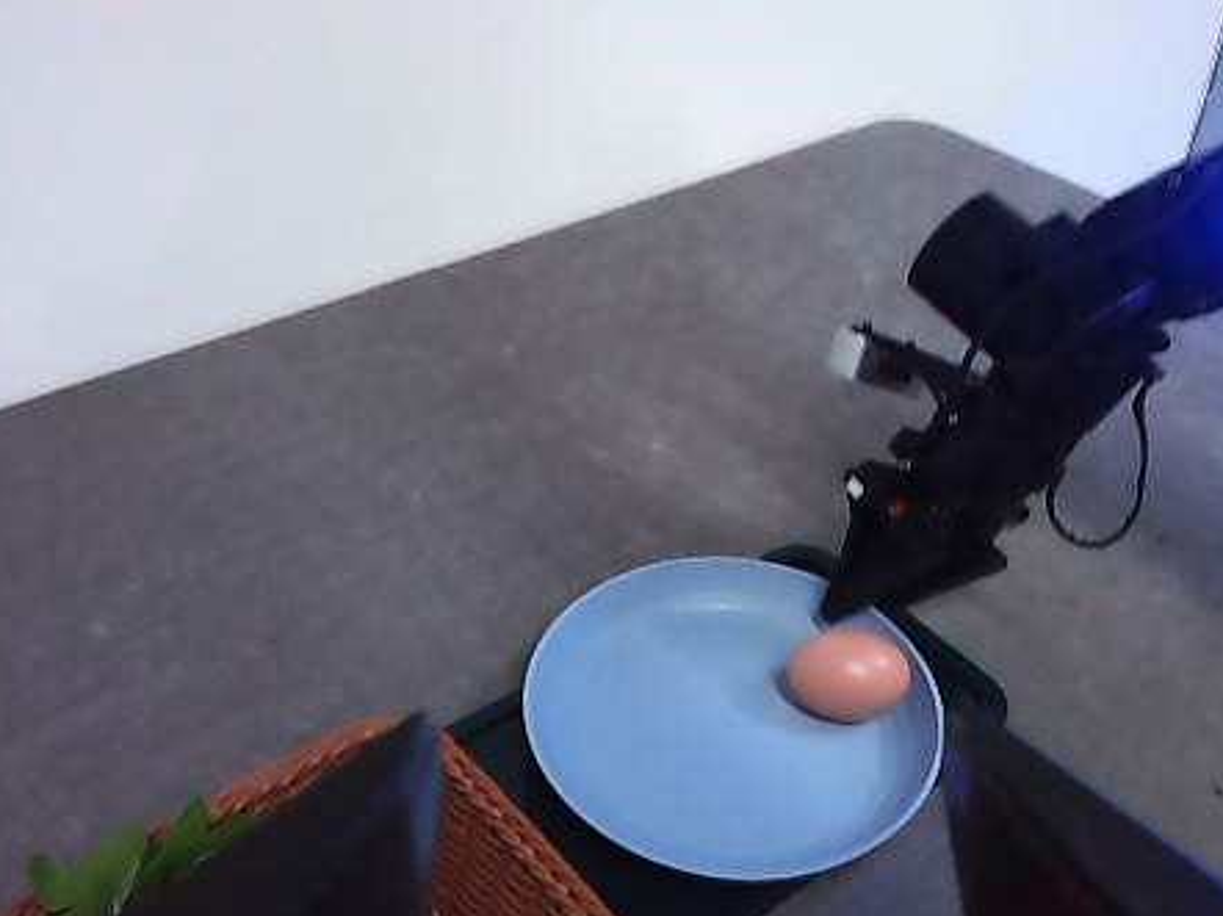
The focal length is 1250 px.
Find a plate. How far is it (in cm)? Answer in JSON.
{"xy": [665, 731], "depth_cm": 61.7}
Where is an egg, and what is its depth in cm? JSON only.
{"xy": [845, 673], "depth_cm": 61.9}
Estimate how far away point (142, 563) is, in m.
0.701
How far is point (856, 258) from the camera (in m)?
1.039
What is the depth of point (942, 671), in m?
0.662
